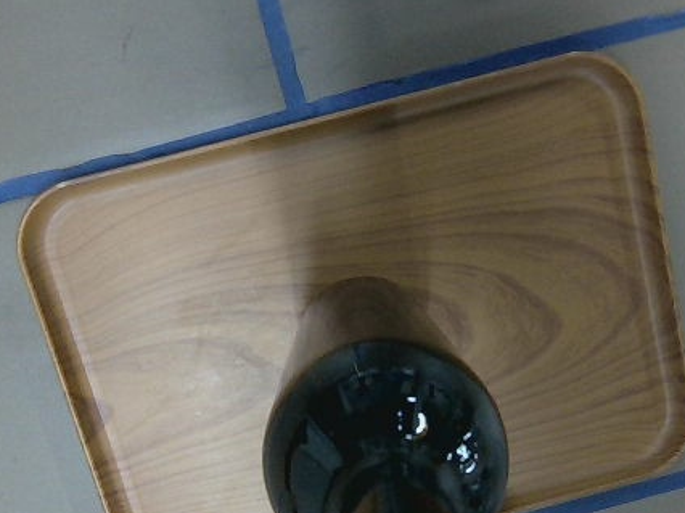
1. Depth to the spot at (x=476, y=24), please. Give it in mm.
365 mm
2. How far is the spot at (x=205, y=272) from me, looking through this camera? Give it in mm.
369 mm
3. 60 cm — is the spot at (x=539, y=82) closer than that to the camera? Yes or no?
Yes
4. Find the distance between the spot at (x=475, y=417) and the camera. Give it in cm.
21.7 cm
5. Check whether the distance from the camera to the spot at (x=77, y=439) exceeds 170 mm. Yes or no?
Yes
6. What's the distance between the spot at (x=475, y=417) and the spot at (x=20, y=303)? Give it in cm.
24.9 cm
